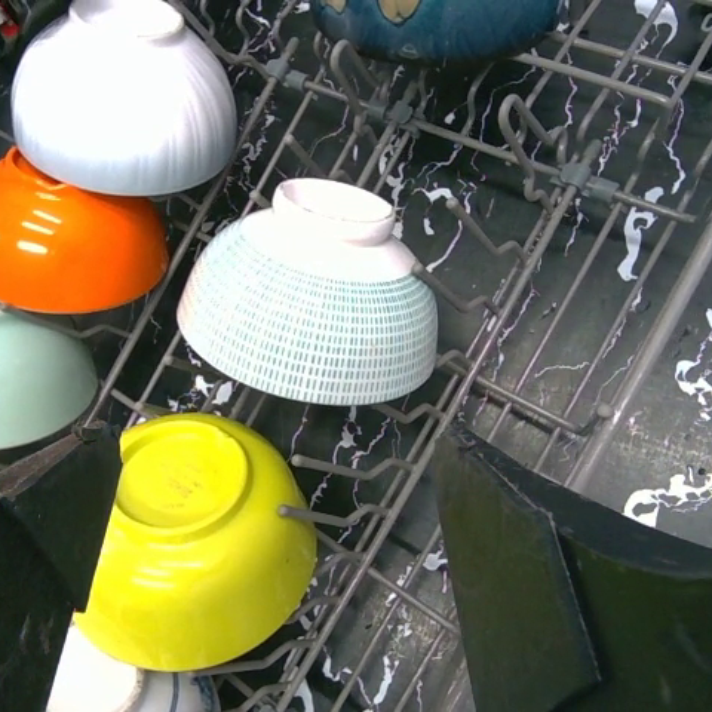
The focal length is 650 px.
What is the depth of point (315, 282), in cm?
23.5
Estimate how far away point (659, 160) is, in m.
0.339
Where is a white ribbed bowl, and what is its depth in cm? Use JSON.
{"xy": [306, 310], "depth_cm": 23.3}
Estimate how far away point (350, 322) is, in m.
0.235
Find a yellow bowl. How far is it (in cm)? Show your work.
Location: (205, 559)
Edges: (175, 671), (238, 424)
Span in the image = √((238 - 175)² + (671 - 424)²) = 255 px
Actual span ≈ 9.7 cm
Distance from the camera = focal length × actual span / span in the image = 650 × 9.7 / 255 = 24.7 cm
